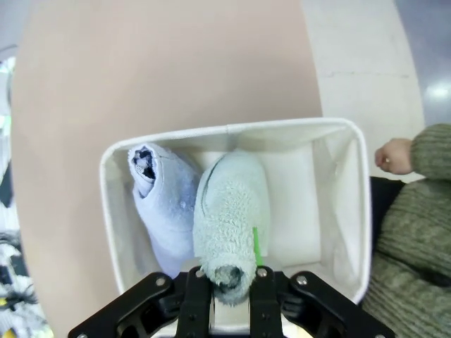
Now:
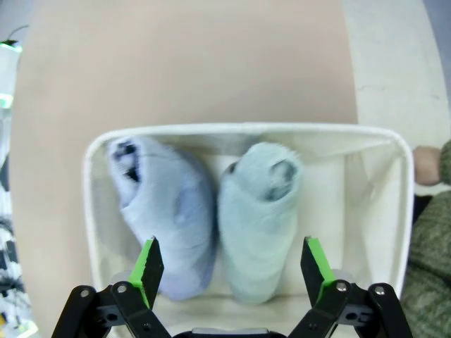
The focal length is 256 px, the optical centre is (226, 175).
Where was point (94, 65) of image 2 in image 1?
[84, 80]
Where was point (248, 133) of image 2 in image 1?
[230, 132]
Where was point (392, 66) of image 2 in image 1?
[359, 50]
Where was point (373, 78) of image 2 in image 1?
[341, 63]
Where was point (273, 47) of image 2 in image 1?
[243, 53]
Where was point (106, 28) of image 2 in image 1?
[91, 45]
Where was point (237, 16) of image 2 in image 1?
[209, 27]
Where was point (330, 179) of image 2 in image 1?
[302, 162]
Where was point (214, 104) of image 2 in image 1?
[196, 108]
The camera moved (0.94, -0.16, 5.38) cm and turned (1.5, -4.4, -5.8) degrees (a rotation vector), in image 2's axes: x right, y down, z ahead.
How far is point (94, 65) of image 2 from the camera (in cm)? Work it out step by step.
Match in image 1: (84, 80)
Lens distortion: too large to triangulate
Depth ≈ 34.0 cm
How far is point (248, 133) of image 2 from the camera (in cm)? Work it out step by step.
Match in image 1: (230, 132)
Lens distortion: small
With the camera's turn undone = (230, 132) rotated by (-1.5, 4.4, 5.8) degrees = (254, 140)
Shift in y = 140 - 133 = 7 px, too small to triangulate
Depth ≈ 18.7 cm
